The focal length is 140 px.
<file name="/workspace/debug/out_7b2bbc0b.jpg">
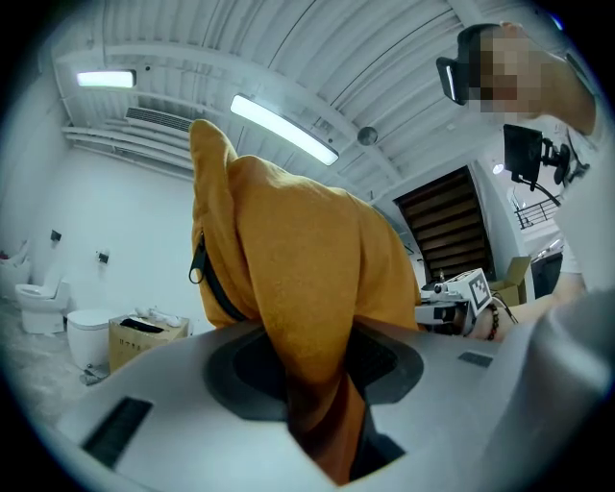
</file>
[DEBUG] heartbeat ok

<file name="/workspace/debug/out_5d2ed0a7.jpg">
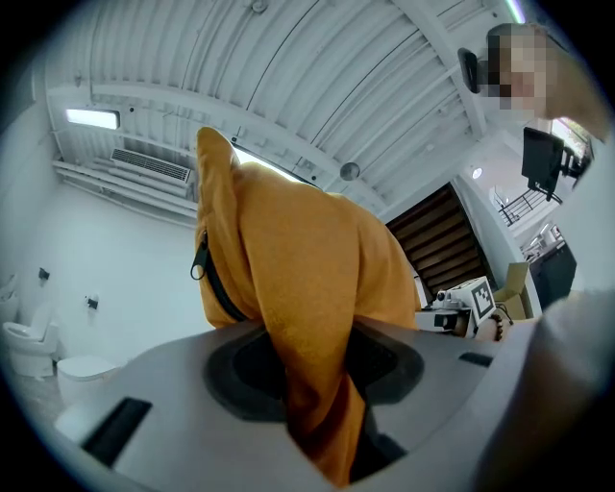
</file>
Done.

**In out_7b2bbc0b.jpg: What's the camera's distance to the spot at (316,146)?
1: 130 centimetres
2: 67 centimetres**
1

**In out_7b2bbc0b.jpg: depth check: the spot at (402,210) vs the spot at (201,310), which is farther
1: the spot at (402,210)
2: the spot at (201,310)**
1

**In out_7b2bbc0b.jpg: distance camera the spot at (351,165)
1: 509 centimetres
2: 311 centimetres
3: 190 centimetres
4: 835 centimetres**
3

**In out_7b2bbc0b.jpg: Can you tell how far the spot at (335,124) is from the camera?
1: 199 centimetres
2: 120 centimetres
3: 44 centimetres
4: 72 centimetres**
2

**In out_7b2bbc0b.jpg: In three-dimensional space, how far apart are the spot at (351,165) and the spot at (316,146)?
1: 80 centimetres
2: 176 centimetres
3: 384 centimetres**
1

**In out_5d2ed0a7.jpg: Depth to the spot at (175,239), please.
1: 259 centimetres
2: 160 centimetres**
2

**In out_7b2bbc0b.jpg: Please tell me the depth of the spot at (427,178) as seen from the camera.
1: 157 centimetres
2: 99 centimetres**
1

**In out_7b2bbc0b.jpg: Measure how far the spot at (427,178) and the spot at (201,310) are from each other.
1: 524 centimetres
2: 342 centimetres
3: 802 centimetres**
2

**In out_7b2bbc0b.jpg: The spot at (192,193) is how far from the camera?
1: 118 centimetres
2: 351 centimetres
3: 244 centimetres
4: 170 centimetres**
4

